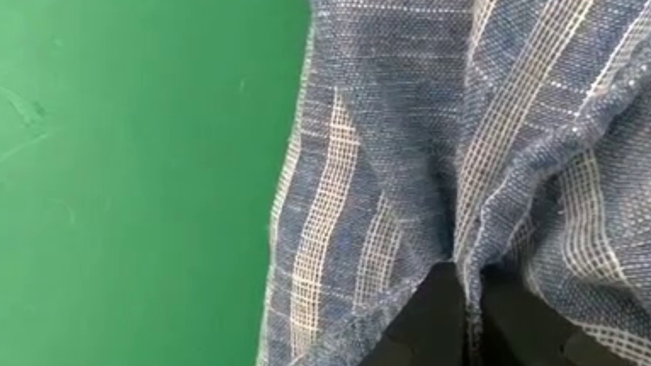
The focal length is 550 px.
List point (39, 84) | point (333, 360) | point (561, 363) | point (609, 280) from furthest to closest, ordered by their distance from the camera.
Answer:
point (39, 84)
point (333, 360)
point (609, 280)
point (561, 363)

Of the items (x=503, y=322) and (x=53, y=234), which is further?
(x=53, y=234)

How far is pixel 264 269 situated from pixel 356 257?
4.8 centimetres

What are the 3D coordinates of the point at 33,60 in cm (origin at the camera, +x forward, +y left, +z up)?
(17.4, 8.4, 3.5)

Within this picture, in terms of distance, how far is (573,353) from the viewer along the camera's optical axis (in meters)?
0.064

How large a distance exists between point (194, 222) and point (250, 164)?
25 mm

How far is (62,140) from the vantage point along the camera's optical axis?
0.573 feet

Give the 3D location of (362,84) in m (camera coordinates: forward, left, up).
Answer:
(0.116, -0.008, 0.021)

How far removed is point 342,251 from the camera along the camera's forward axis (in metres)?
0.127

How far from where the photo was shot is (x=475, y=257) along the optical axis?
9.6cm

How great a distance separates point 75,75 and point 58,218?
1.69 inches

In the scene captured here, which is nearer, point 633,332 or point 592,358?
point 592,358

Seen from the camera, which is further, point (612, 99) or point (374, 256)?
point (374, 256)

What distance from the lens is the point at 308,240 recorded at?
0.131 meters

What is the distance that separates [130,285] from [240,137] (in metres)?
0.058

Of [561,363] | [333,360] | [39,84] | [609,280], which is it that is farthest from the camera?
[39,84]

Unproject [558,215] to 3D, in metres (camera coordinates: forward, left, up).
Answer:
(0.101, -0.045, -0.006)

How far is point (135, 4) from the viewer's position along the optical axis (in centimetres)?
16.5

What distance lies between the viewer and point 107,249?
175mm

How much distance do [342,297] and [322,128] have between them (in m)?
0.039

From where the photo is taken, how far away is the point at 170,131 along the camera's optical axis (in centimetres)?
16.6

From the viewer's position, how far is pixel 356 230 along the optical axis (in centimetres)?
12.6
